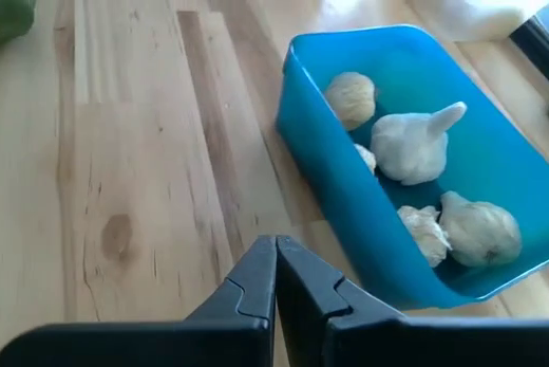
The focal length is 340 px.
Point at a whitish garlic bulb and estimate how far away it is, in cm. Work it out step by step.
Pixel: (480, 226)
Edges: (480, 202), (480, 265)
Span in pixels = 265 - 202 = 63 px
Real span: about 4.0 cm
Depth = focal length * real span / span in pixels = 340 * 4.0 / 63 = 21.6 cm
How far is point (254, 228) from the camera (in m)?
0.22
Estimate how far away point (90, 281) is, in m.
0.19
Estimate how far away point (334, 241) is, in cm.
22.8
